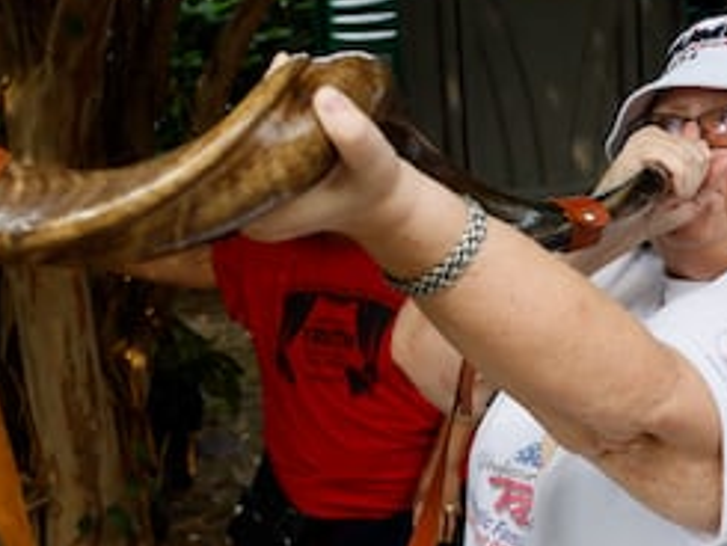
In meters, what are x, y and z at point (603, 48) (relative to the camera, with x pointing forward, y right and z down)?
(6.28, 1.06, -1.00)

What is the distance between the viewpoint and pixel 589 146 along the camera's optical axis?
632 cm

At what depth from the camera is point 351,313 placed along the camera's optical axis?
9.99 feet

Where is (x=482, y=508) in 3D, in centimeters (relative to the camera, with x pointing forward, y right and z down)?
(164, 14, 28)

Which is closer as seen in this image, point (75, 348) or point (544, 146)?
point (75, 348)

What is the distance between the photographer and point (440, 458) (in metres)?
1.67

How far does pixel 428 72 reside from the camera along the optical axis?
6013 millimetres

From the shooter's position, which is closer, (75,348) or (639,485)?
(639,485)

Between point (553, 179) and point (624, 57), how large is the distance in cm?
64

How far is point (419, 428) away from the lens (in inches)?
122

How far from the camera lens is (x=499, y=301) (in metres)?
0.98

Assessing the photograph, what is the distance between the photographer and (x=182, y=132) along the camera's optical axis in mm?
4820

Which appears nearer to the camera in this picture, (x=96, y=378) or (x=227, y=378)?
(x=96, y=378)

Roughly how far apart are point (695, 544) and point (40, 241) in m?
0.84

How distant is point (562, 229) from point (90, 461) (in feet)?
8.81

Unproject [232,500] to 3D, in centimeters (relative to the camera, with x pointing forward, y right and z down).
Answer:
(640, -62, 108)

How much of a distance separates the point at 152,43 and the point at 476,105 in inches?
104

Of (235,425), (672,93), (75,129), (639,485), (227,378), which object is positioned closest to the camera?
(639,485)

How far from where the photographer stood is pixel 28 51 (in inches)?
130

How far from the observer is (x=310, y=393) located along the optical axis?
311 centimetres

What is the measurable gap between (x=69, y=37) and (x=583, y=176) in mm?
3484

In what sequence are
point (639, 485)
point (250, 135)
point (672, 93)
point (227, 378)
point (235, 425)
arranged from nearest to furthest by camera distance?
1. point (250, 135)
2. point (639, 485)
3. point (672, 93)
4. point (227, 378)
5. point (235, 425)

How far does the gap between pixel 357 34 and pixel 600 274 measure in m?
4.84
